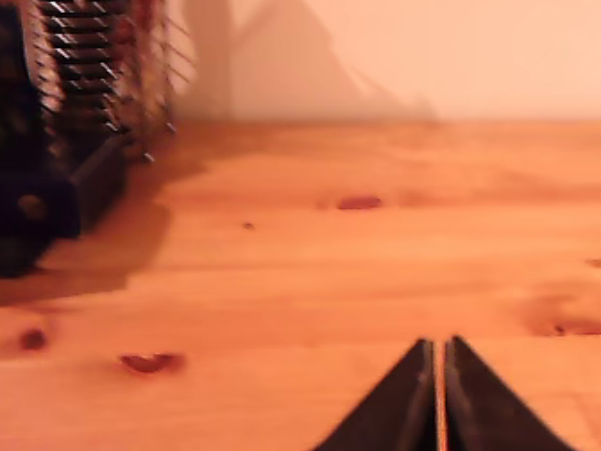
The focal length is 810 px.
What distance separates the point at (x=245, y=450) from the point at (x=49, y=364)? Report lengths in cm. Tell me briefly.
Measured point to point, the point at (x=245, y=450) and the point at (x=49, y=364) are 13.1 centimeters apart.
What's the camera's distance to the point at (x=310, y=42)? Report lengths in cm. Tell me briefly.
In camera coordinates, the point at (x=310, y=42) has a depth of 74.6 centimeters.
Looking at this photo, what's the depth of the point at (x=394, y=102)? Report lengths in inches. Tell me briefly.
The camera is separated from the point at (x=394, y=102) by 30.6 inches.
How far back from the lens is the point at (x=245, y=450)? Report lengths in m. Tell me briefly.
Looking through the camera, the point at (x=245, y=450) is about 0.383 meters away.
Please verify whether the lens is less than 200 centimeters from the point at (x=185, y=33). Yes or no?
Yes
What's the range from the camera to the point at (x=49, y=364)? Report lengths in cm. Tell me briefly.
From the lens, the point at (x=49, y=364) is about 45.4 centimeters away.
